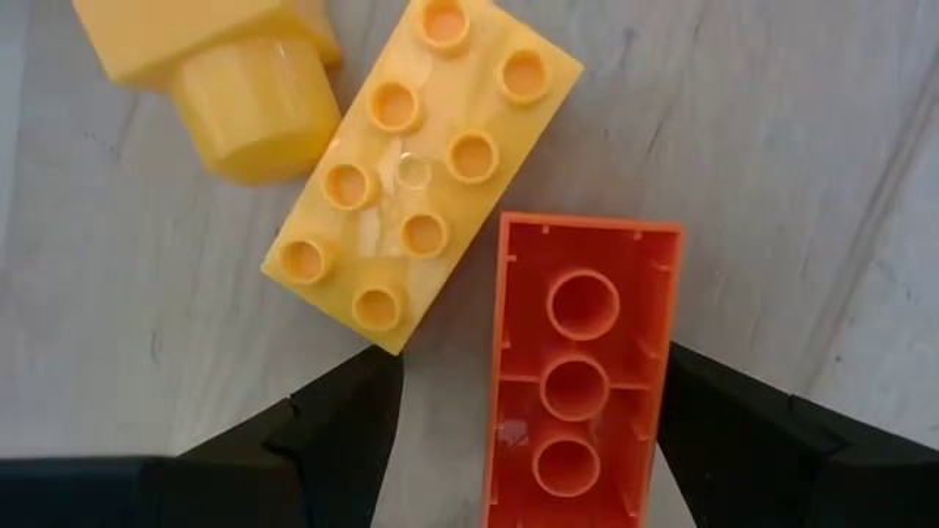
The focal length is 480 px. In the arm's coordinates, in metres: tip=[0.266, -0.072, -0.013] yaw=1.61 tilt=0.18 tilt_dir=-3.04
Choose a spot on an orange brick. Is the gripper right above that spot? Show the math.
Orange brick: at (580, 368)
Spot straight below the gripper: (517, 351)
Offset right in the picture ≈ 0.010 m
Offset up in the picture ≈ 0.005 m (measured in the arm's xy plane; from this camera angle, the point appears below the landing spot)
Picture right, in the arm's axes = (cos(yaw), sin(yaw)) = (cos(1.61), sin(1.61)) = (-0.039, 0.999)
Picture up, in the arm's axes = (-sin(yaw), cos(yaw)) = (-0.999, -0.039)
Move = offset right × picture right + offset up × picture up = 0.010 × (-0.039, 0.999) + 0.005 × (-0.999, -0.039) = (-0.005, 0.010) m
Goal = tip + move = (0.266, -0.072) + (-0.005, 0.010) = (0.261, -0.062) m
Distance to move = √((-0.005)² + 0.010²) = 0.011 m
Lined up (within 0.02 m)? 0.011 < 0.02, so yes
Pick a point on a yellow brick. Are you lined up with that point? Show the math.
Yellow brick: at (418, 163)
Spot straight below the gripper: (517, 351)
Offset right in the picture ≈ -0.018 m
Offset up in the picture ≈ 0.042 m
Picture right, in the arm's axes = (cos(yaw), sin(yaw)) = (cos(1.61), sin(1.61)) = (-0.039, 0.999)
Picture up, in the arm's axes = (-sin(yaw), cos(yaw)) = (-0.999, -0.039)
Move = offset right × picture right + offset up × picture up = -0.018 × (-0.039, 0.999) + 0.042 × (-0.999, -0.039) = (-0.041, -0.020) m
Goal = tip + move = (0.266, -0.072) + (-0.041, -0.020) = (0.225, -0.092) m
Distance to move = √((-0.041)² + (-0.020)²) = 0.046 m
Lined up (within 0.02 m)? 0.046 ≥ 0.02, so no
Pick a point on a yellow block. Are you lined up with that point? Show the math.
Yellow block: at (236, 74)
Spot straight below the gripper: (517, 351)
Offset right in the picture ≈ -0.045 m
Offset up in the picture ≈ 0.055 m
Picture right, in the arm's axes = (cos(yaw), sin(yaw)) = (cos(1.61), sin(1.61)) = (-0.039, 0.999)
Picture up, in the arm's axes = (-sin(yaw), cos(yaw)) = (-0.999, -0.039)
Move = offset right × picture right + offset up × picture up = -0.045 × (-0.039, 0.999) + 0.055 × (-0.999, -0.039) = (-0.053, -0.047) m
Goal = tip + move = (0.266, -0.072) + (-0.053, -0.047) = (0.213, -0.119) m
Distance to move = √((-0.053)² + (-0.047)²) = 0.071 m
Lined up (within 0.02 m)? 0.071 ≥ 0.02, so no
